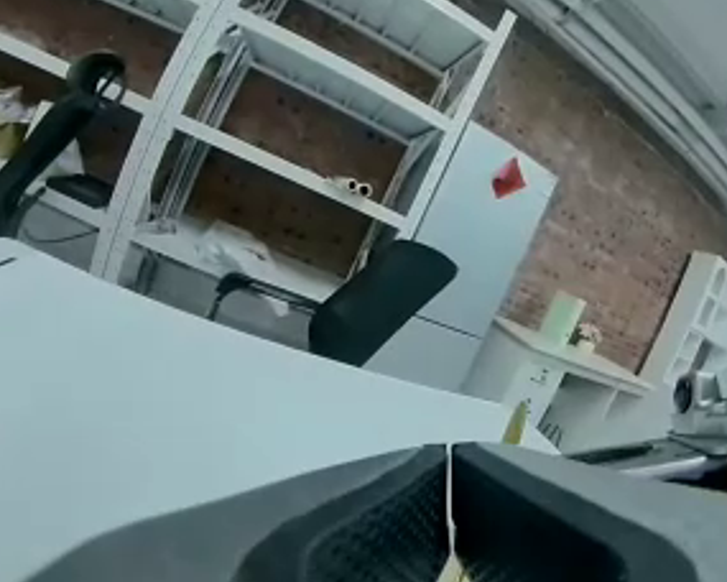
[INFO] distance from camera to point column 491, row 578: 3.1 in
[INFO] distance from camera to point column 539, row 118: 82.8 in
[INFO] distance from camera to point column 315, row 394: 18.4 in
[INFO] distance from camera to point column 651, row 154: 90.9 in
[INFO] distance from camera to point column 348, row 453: 15.3 in
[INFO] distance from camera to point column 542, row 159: 85.8 in
